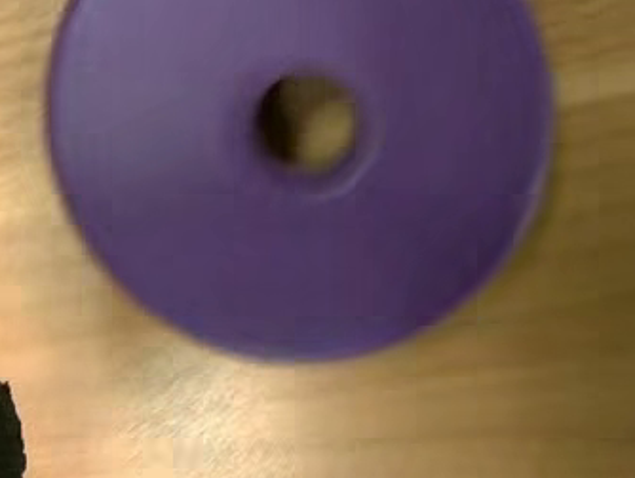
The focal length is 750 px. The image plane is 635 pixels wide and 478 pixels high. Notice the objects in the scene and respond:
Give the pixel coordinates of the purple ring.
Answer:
(187, 107)

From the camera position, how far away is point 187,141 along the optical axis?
107 millimetres

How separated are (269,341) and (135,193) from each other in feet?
0.10

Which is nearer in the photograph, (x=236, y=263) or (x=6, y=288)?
(x=236, y=263)

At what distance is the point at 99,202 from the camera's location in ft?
0.36

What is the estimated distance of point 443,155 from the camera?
107mm

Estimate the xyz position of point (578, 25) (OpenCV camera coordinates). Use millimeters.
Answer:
(44, -36, 120)

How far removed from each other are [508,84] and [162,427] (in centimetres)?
8.6

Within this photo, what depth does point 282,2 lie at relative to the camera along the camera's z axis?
10.1 centimetres

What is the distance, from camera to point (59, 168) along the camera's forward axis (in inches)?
4.33

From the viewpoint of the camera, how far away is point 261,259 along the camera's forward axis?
0.11 metres

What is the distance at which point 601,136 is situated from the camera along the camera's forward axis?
0.13m

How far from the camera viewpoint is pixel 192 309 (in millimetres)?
115

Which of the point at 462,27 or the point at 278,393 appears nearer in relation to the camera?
the point at 462,27

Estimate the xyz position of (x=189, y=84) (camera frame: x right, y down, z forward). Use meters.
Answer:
(-0.018, -0.022, 0.104)

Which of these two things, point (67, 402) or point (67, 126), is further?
point (67, 402)

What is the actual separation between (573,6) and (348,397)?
0.08 metres

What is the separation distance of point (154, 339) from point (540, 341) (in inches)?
2.73
